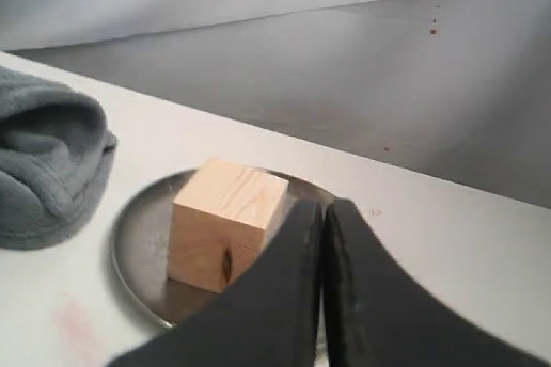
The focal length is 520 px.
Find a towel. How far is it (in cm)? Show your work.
Position in the image: (45, 144)
Endpoints: (45, 80), (45, 245)
Apparent size = 245 − 80 = 165 px
Actual size ≈ 15.4 cm
Distance = focal length × actual size ÷ apparent size = 520 × 15.4 ÷ 165 = 48.5 cm
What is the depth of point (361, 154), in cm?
109.1
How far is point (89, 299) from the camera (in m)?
0.423
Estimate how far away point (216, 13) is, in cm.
100.5
